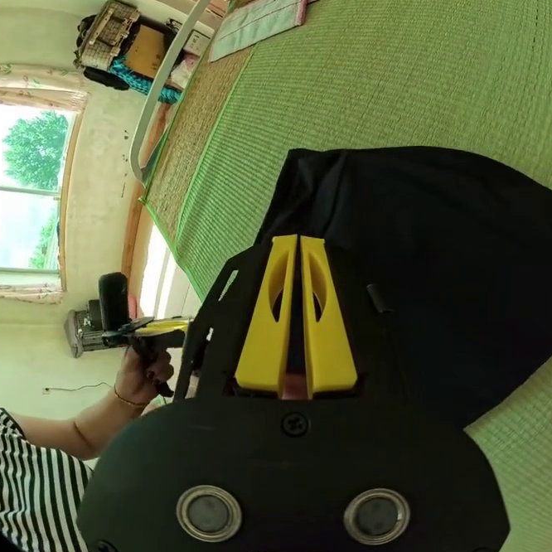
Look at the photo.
Which one is more in the foreground, pixel (261, 203) or the garment at (433, 256)?
Answer:
garment at (433, 256)
Which object has the greater depth, pixel (147, 83) or pixel (147, 252)?
Answer:
pixel (147, 252)
How far away from the viewer does pixel (448, 345) sit (cm)?
Answer:
20.5
please estimate depth for pixel (281, 41)
Answer in cm.
Answer:
34.3
Is pixel (312, 132) out past 20 centimeters from the camera? (Y/N)
Answer:
Y
How far is pixel (469, 249) from me, looking through this camera (cm)?
Answer:
18.6
